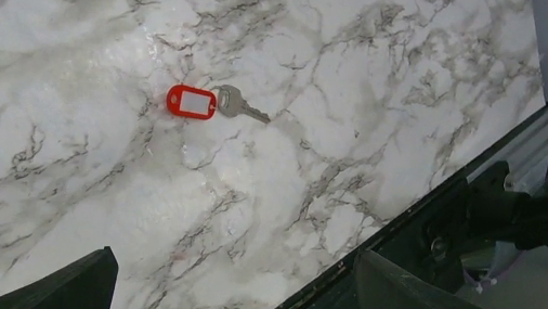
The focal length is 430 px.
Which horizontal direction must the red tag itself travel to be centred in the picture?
right

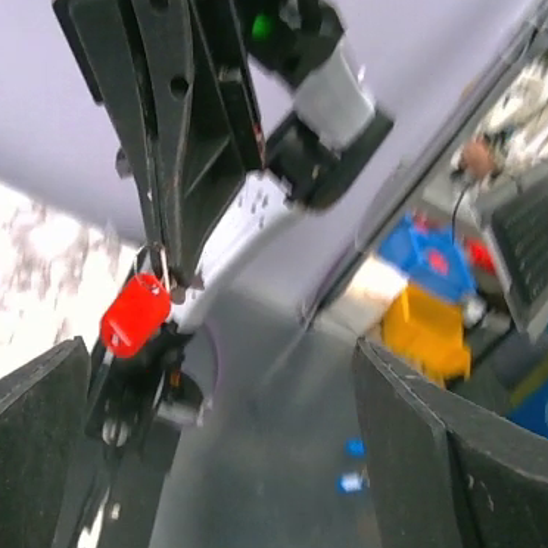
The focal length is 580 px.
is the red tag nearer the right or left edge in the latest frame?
left

